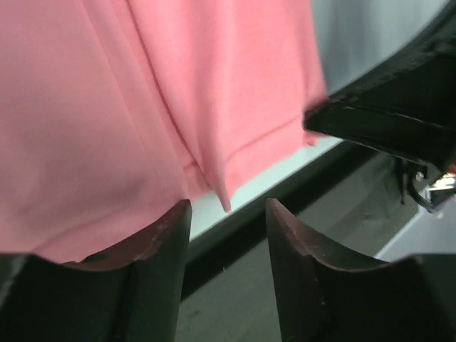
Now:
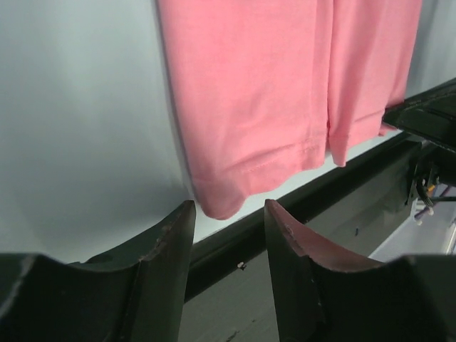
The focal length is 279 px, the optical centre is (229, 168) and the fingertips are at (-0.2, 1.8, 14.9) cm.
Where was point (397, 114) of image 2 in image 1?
[321, 117]
